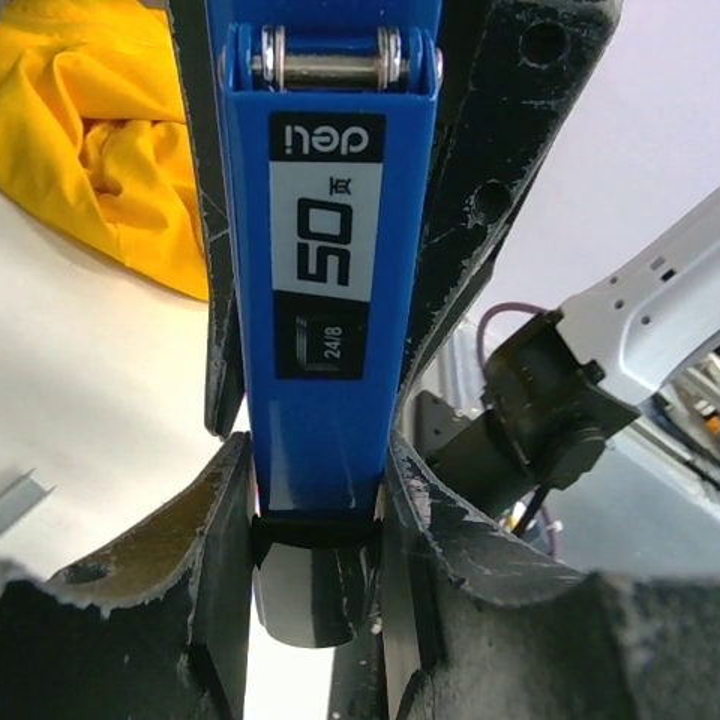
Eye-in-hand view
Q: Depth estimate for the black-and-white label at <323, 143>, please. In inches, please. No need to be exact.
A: 3
